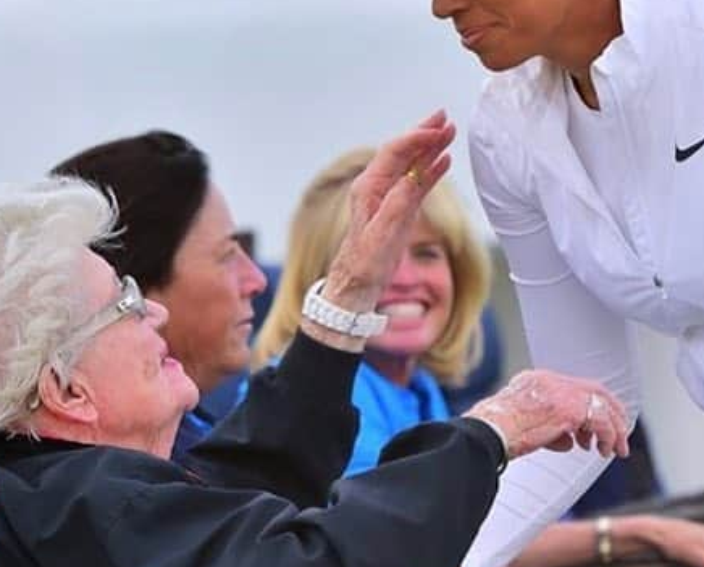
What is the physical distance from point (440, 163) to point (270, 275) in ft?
13.7

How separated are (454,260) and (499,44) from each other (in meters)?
2.92

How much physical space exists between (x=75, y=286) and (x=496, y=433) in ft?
1.35

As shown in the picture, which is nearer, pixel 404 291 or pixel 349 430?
pixel 349 430

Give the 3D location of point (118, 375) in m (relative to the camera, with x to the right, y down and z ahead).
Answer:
(-0.21, 0.08, 4.76)

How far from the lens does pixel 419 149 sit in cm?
510

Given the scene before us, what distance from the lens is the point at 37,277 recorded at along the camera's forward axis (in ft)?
15.5

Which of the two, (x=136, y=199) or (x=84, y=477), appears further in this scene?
(x=136, y=199)

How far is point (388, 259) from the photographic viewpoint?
4953 millimetres

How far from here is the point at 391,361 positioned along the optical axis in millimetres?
7607

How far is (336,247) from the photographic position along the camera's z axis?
757cm

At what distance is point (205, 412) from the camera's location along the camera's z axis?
21.1ft

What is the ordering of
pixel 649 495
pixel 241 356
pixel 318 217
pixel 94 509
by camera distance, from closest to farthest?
pixel 94 509
pixel 241 356
pixel 318 217
pixel 649 495

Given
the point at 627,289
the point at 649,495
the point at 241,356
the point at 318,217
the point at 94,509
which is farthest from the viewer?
the point at 649,495

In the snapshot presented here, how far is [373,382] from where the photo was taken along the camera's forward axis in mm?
7256

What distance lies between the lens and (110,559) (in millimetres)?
4410

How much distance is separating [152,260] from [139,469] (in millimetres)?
1506

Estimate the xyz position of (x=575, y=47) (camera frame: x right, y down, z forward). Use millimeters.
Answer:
(221, -233, 5184)

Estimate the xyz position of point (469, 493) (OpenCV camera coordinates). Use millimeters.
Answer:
(101, 182, 4549)

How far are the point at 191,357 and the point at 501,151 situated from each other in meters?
0.81

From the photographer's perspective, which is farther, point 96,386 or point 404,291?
point 404,291

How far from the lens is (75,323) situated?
15.5 feet

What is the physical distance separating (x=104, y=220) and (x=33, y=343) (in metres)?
0.32
